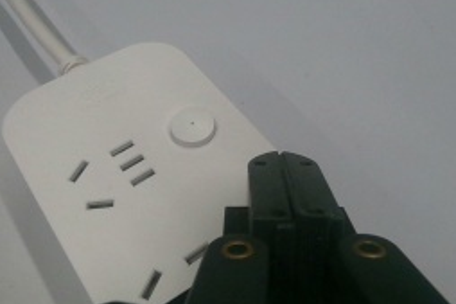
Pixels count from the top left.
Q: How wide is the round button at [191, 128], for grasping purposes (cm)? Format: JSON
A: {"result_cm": 1.5}
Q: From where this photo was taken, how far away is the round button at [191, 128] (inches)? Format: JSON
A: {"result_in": 4.9}
